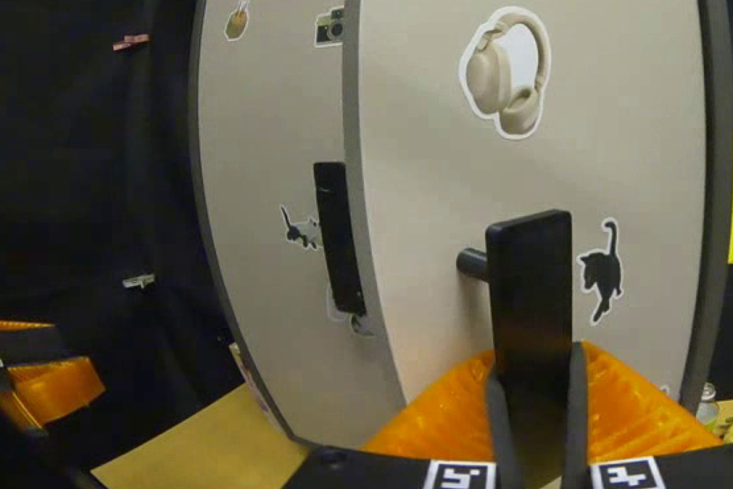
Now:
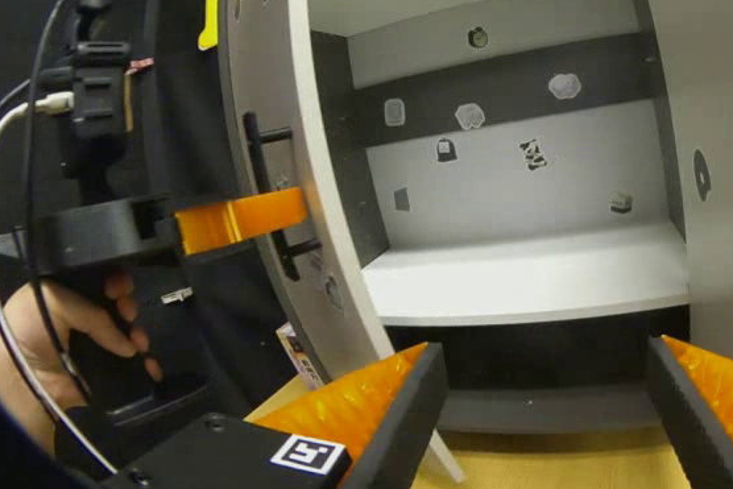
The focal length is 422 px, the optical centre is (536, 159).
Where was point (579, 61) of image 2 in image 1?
hidden
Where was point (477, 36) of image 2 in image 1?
hidden
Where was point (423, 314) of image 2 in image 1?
hidden
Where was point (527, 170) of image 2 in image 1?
hidden
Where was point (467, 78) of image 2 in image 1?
hidden
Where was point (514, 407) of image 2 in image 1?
hidden
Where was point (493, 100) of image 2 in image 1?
hidden
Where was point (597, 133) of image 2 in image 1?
hidden
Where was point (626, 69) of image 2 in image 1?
hidden
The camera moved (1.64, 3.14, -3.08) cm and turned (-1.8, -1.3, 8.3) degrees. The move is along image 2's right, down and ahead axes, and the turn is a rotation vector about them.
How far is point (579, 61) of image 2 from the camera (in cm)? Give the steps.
Match in image 1: hidden, so can't triangulate
Depth ≈ 45.4 cm
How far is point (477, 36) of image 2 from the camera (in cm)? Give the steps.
Match in image 1: hidden, so can't triangulate
Depth ≈ 46.1 cm
